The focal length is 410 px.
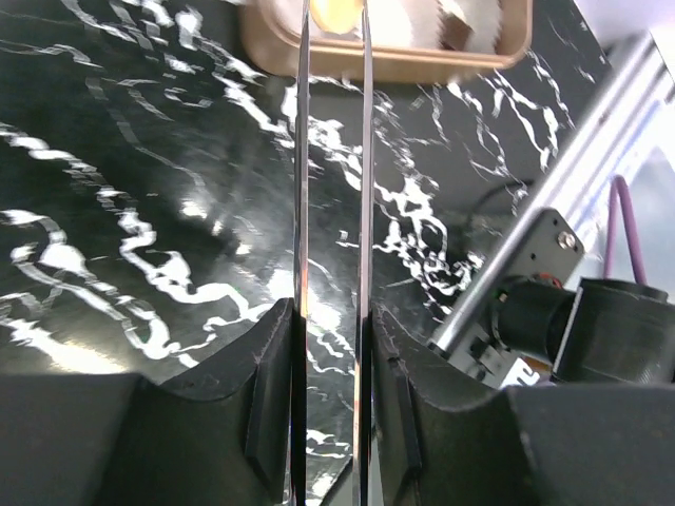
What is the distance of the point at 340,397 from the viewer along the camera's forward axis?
12.72 inches

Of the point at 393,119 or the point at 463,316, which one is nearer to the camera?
the point at 393,119

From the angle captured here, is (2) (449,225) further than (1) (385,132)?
Yes

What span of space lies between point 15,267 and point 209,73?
0.526 feet

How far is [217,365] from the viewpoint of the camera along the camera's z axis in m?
0.084

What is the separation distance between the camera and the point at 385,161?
313mm

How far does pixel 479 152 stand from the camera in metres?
0.347

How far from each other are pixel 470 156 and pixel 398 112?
0.078 m

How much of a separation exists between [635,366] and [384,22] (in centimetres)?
27.7

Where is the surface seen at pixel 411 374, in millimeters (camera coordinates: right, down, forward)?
(14, 23, 80)

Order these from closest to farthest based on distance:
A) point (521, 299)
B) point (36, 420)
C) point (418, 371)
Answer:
point (36, 420), point (418, 371), point (521, 299)

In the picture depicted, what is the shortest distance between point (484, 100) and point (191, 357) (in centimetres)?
30.5

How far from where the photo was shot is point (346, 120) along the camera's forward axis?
0.973 ft

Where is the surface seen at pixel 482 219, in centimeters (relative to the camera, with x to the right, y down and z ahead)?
(12.5, -3.2, 35.7)

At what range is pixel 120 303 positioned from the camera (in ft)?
0.830

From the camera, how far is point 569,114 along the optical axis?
38.3cm

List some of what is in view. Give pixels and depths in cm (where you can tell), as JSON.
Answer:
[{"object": "tan box", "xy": [422, 65], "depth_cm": 26.7}, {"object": "cream chocolate", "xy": [338, 10]}]

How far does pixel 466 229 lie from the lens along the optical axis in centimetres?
35.2
